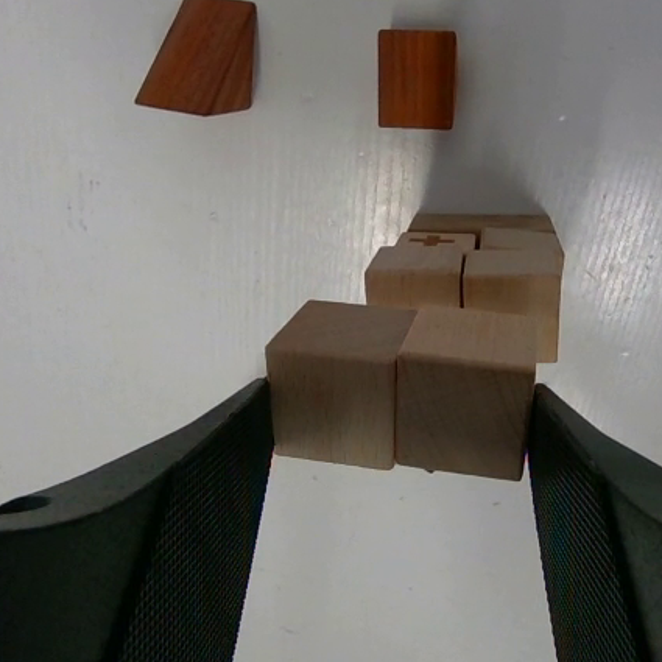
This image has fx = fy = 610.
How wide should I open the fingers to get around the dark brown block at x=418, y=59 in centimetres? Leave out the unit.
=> 3
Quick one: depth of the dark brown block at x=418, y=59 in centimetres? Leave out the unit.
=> 23
